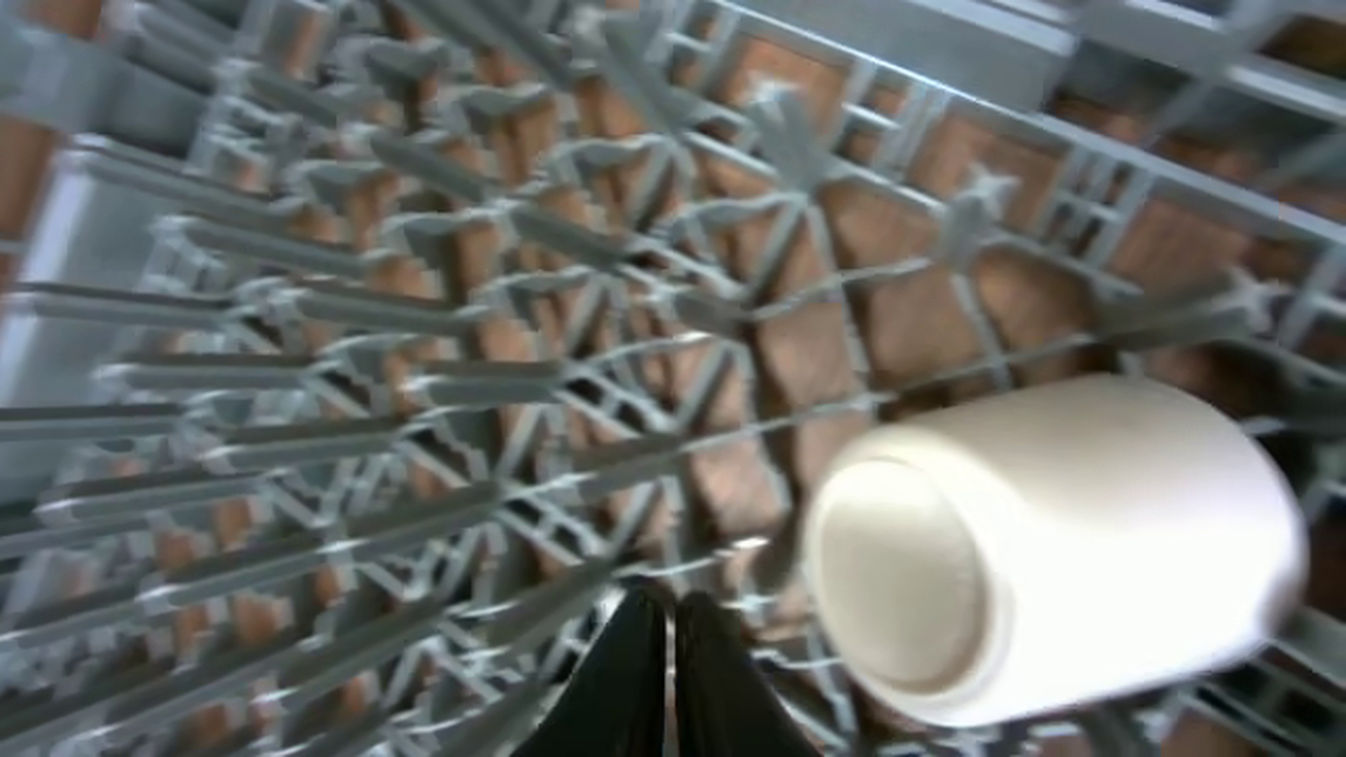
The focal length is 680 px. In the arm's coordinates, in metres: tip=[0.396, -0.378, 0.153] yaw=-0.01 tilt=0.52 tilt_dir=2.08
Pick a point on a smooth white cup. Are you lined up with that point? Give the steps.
Smooth white cup: at (1054, 535)
Spot straight below the gripper: (784, 486)
Error right in the image ≈ 0.062 m
Error up in the image ≈ 0.006 m (measured parallel to the ground, though from here the point appears below the landing spot)
Image right, in the arm's axes = (cos(yaw), sin(yaw)) = (cos(-0.01), sin(-0.01)) = (1.000, -0.010)
Image up, in the arm's axes = (-sin(yaw), cos(yaw)) = (0.010, 1.000)
Move = error right × image right + error up × image up = 0.062 × (1.000, -0.010) + 0.006 × (0.010, 1.000) = (0.062, 0.005) m
Goal = tip + move = (0.396, -0.378) + (0.062, 0.005) = (0.458, -0.373) m
Length of the move = √(0.062² + 0.005²) = 0.062 m
Lined up (within 0.02 m)? 0.062 ≥ 0.02, so no
